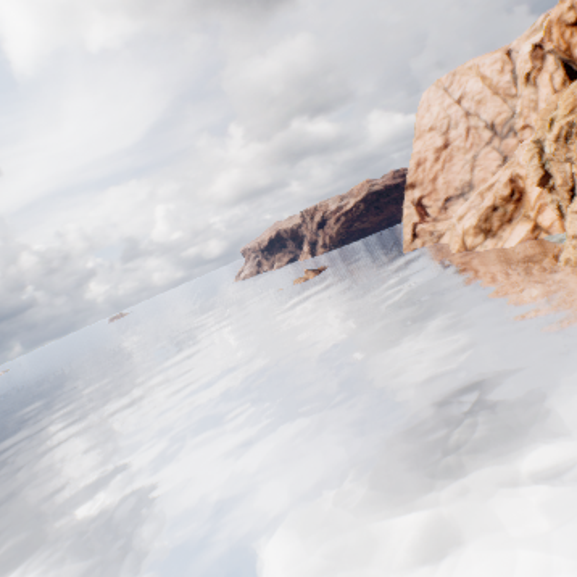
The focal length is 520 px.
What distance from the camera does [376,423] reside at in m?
33.7

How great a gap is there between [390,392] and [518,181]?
41748 millimetres

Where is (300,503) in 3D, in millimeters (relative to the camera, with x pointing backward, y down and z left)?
(-28414, 10829, -497)

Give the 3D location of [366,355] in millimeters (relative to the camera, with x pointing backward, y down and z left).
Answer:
(-47177, 5544, -6728)

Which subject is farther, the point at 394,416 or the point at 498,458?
the point at 394,416

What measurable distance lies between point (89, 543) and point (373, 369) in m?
23.2

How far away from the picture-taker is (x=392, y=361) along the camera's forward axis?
43.0 metres

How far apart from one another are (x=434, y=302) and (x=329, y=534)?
111ft

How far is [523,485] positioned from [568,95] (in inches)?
1617

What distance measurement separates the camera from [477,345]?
127ft

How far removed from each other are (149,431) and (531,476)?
39313 mm

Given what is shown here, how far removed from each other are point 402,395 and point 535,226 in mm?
37094

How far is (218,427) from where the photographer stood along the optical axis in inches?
1787

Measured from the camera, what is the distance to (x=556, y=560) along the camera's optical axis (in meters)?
18.6

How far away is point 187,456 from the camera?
137ft

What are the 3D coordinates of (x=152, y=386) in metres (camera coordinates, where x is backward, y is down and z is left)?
(-75.02, 13.37, 19.65)

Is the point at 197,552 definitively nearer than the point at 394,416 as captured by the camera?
Yes

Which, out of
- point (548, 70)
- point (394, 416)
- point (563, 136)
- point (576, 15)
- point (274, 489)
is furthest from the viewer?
point (548, 70)

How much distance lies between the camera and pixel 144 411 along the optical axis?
62201 mm

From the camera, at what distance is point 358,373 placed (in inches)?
1720

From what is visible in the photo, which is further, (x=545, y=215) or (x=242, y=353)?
(x=242, y=353)

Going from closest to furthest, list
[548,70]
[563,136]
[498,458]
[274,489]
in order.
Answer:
[498,458] < [274,489] < [563,136] < [548,70]

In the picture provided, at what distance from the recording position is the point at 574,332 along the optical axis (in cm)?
3395
